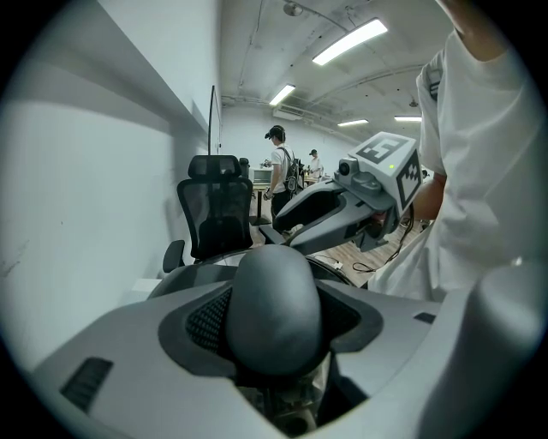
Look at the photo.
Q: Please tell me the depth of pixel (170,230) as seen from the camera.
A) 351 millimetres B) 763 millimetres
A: B) 763 millimetres
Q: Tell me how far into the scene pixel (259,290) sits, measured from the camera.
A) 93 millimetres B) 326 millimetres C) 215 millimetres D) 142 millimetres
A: A) 93 millimetres
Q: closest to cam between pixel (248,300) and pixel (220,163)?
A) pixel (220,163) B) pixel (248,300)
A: B) pixel (248,300)
